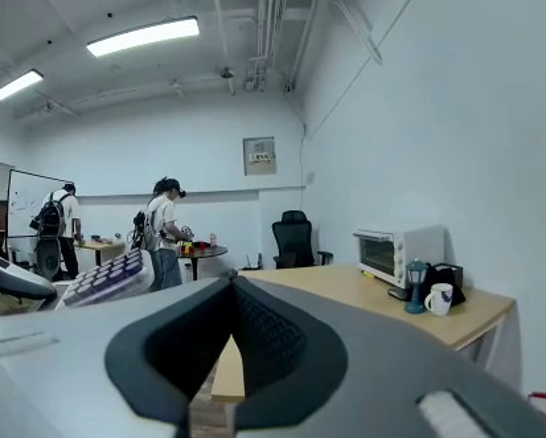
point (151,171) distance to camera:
2.49m
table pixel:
(366,293)
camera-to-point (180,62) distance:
2.00m
